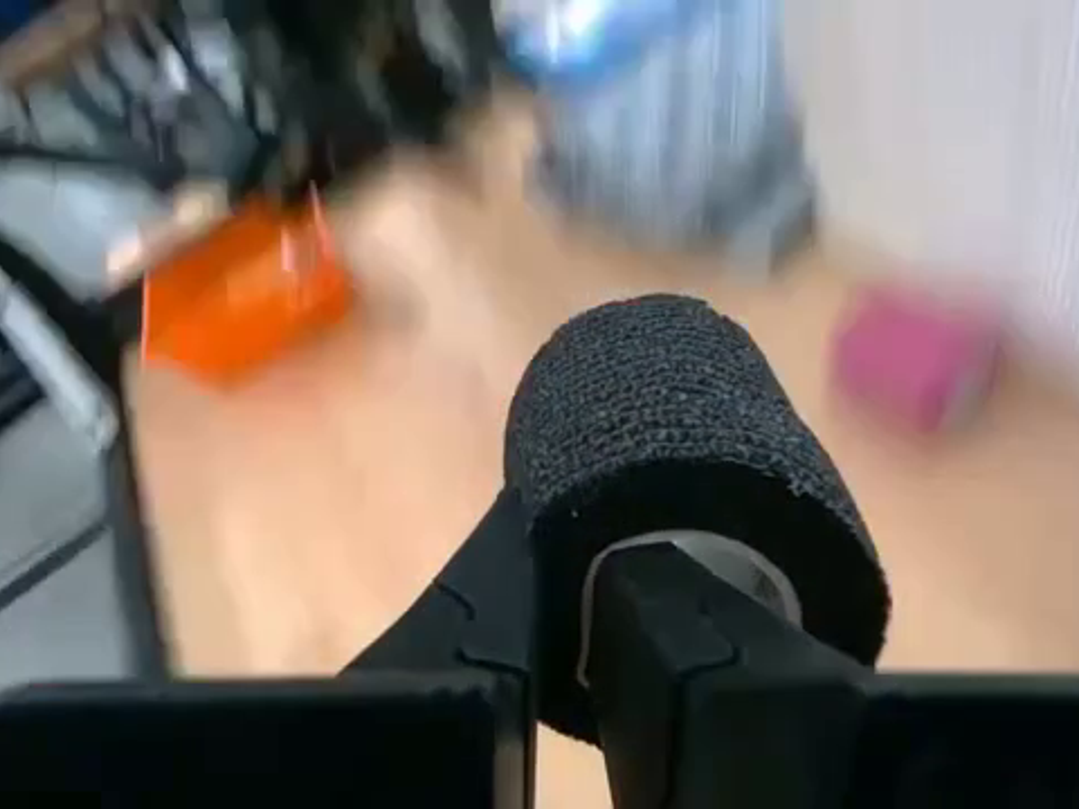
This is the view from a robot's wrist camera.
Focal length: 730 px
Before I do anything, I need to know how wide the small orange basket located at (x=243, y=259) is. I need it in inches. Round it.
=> about 6 in
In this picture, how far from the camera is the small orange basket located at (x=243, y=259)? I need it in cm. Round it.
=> about 58 cm
